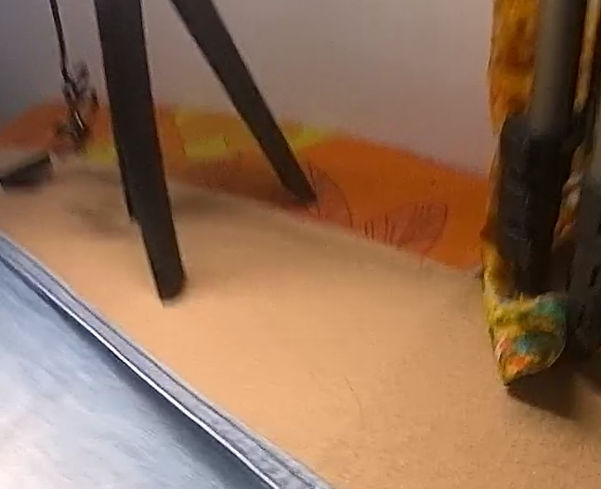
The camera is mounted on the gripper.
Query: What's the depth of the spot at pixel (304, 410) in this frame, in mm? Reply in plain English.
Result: The z-distance from the camera to the spot at pixel (304, 410) is 191mm.
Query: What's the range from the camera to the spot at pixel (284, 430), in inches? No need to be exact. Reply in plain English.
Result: Relative to the camera, the spot at pixel (284, 430) sits at a depth of 7in.
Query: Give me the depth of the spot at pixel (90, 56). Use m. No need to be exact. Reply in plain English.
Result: The spot at pixel (90, 56) appears at a camera distance of 0.54m.
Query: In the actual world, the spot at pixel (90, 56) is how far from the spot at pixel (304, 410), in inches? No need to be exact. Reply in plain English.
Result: Straight-line distance, the spot at pixel (90, 56) to the spot at pixel (304, 410): 19in.
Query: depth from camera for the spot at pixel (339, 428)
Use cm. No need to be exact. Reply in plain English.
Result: The spot at pixel (339, 428) lies at roughly 18cm from the camera.
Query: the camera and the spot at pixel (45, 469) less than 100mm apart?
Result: no
